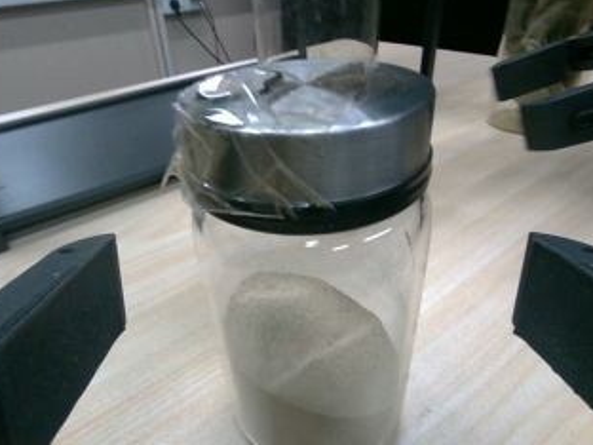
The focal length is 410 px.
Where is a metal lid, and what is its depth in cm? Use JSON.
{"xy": [305, 134], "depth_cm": 6.7}
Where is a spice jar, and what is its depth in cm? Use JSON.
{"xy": [305, 158], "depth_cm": 6.8}
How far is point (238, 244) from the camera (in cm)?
8.2
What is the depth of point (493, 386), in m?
0.144
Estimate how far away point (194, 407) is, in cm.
14.4
